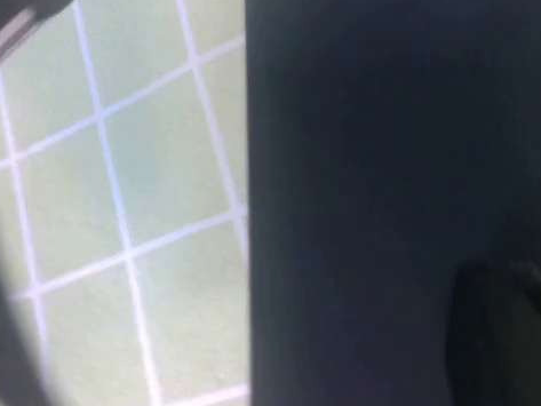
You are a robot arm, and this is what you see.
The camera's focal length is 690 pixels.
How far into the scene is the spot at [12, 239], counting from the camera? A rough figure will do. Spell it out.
two hundred thirty-two millimetres
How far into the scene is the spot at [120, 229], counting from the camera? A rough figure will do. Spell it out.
two hundred fourteen millimetres
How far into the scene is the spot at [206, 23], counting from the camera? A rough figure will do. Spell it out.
two hundred five millimetres
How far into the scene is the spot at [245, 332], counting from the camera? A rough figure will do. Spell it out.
one hundred ninety-two millimetres
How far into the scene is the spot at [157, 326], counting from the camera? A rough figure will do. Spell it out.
two hundred six millimetres
